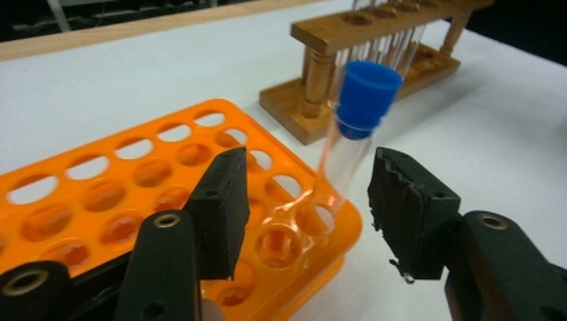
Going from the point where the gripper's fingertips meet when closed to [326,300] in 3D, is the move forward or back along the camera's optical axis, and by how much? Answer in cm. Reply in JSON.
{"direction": "forward", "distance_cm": 4.0}

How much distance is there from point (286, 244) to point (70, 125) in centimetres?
21.2

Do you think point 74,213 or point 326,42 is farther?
point 326,42

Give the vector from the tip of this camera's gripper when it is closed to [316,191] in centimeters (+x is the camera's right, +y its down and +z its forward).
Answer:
(0.3, 0.5, 0.3)

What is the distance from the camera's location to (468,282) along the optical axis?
0.208 ft

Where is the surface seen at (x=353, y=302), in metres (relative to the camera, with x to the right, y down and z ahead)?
(0.037, 0.075, 0.154)

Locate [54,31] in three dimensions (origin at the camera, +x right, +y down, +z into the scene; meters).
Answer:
(-1.310, -0.740, 1.643)

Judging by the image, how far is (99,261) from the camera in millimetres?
109

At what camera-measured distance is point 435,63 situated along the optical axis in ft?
1.08

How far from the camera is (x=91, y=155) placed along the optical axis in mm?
147

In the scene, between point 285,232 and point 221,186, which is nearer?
point 221,186

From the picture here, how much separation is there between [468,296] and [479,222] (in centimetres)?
1.6

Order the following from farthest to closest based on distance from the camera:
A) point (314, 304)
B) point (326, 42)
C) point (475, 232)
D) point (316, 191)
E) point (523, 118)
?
1. point (523, 118)
2. point (326, 42)
3. point (314, 304)
4. point (316, 191)
5. point (475, 232)

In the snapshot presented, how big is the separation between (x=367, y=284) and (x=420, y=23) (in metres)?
0.20

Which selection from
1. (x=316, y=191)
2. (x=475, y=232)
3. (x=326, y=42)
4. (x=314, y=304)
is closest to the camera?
(x=475, y=232)

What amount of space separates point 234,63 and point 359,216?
9.62 inches

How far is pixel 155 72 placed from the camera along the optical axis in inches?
11.56

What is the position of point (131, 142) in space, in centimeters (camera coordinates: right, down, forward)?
(-8.4, -1.0, 16.0)

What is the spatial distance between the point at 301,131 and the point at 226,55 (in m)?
0.16

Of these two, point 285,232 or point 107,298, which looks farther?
point 285,232

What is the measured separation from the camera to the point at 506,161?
9.63 inches

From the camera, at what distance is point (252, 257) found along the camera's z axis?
0.379 ft

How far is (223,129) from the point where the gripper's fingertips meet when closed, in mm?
75

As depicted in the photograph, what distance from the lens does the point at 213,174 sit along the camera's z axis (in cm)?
8.4

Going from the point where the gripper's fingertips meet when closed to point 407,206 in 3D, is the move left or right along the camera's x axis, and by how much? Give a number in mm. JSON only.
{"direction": "right", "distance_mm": 23}

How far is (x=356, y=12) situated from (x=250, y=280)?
0.19 meters

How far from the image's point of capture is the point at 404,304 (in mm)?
155
